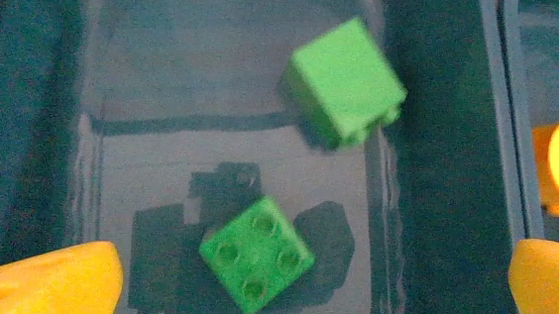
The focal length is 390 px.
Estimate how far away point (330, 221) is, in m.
0.170
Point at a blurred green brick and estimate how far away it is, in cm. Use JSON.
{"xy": [344, 81], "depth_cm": 15.0}
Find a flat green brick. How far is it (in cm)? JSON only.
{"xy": [256, 255], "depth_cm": 14.3}
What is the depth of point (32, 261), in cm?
7.9
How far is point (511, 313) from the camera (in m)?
0.117
